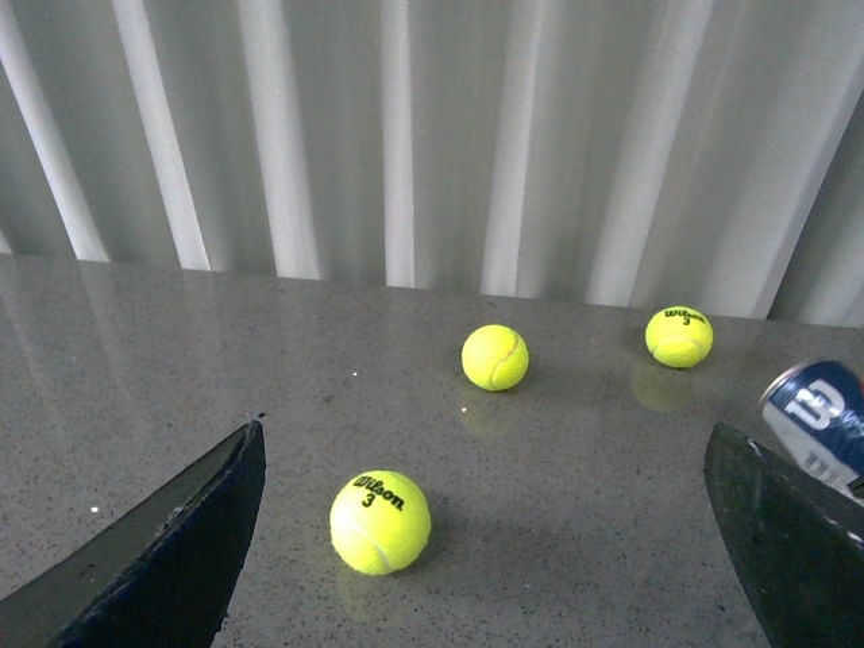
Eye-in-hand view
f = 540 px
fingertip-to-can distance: 32.1cm
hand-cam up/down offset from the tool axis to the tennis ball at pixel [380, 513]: down: 20.7cm
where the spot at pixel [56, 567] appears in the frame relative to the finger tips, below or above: below
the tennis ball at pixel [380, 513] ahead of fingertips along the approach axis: 16.6cm
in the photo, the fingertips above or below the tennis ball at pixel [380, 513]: above
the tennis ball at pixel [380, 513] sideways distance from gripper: left: 4.2cm
